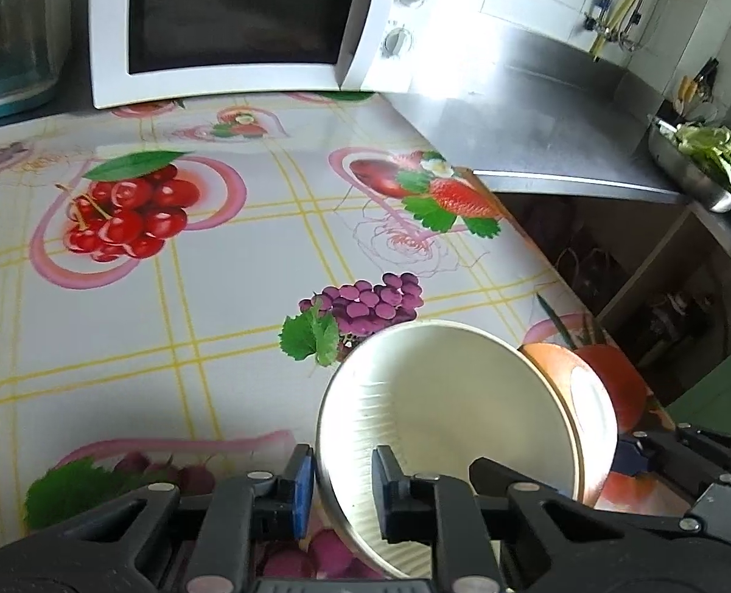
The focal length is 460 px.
camera to pixel (141,19) distance pls
Answer in mm. ~380mm.
Is pixel (295,157) less than 200mm out from the lens? Write 1 for yes and 0 for no. 0
Give the 3D distance separating pixel (448,455) and pixel (85,148). Answer in mm. ~423mm.
